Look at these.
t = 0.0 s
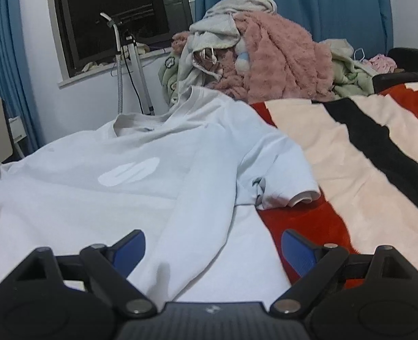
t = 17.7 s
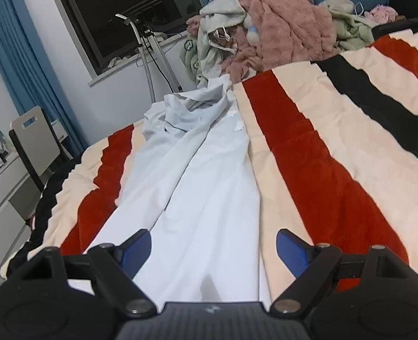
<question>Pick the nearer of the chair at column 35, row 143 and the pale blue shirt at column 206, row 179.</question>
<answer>the pale blue shirt</answer>
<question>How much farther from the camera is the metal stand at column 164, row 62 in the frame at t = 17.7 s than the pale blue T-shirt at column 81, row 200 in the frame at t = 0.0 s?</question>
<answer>1048 mm</answer>
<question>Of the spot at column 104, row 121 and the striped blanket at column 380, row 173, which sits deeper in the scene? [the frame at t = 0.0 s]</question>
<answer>the spot at column 104, row 121</answer>
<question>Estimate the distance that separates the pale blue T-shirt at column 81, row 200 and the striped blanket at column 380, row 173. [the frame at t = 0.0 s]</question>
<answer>418 mm</answer>
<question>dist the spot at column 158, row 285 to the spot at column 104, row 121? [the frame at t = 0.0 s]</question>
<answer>1634 mm</answer>
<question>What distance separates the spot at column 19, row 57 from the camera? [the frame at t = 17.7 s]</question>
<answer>1431 mm</answer>
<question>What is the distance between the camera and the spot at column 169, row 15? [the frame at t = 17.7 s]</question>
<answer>1589 mm</answer>
